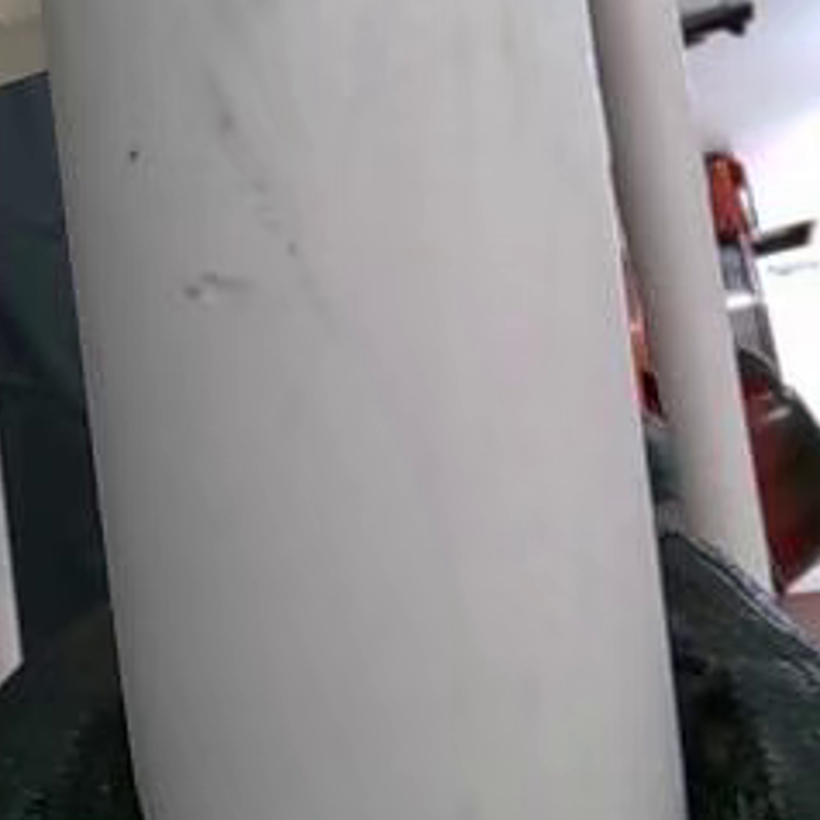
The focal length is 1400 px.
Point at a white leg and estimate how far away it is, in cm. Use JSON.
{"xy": [391, 601], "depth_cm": 6.3}
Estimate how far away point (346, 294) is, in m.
0.063
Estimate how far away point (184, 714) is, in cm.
6.6
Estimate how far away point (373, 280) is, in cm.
6.3
